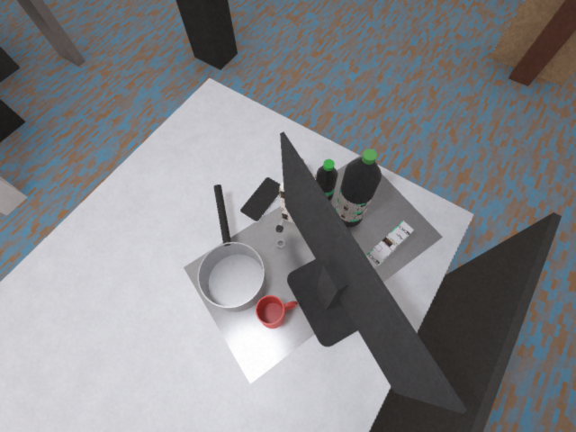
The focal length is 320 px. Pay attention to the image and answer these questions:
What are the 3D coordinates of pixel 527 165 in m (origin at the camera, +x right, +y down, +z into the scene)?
(1.333, -0.283, 1.804)

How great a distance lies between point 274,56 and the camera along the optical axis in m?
2.194

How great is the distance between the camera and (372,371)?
815 mm

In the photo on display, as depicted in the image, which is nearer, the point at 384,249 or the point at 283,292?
the point at 384,249

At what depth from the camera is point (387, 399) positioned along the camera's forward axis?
3.965 feet

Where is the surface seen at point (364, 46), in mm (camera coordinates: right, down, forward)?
(519, -1158, 2215)

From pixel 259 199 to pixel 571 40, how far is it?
208.9cm

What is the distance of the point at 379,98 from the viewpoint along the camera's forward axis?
2023mm

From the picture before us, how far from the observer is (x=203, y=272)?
2.840ft

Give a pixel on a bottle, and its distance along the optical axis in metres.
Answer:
(328, 177), 0.890 metres

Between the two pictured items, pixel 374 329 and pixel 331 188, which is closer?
pixel 374 329

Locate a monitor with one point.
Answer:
[358, 295]

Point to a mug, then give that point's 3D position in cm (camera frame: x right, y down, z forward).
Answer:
[273,310], at (-4.0, 25.6, 87.5)

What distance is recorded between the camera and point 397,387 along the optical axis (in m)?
0.649

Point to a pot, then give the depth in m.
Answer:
(231, 270), 0.923 m

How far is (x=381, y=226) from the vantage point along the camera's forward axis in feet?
3.195

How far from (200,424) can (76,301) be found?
474 millimetres

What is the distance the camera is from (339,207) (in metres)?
0.906

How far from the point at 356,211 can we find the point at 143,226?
0.639 meters

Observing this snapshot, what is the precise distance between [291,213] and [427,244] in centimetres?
42.1

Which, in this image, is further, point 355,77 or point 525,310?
point 355,77
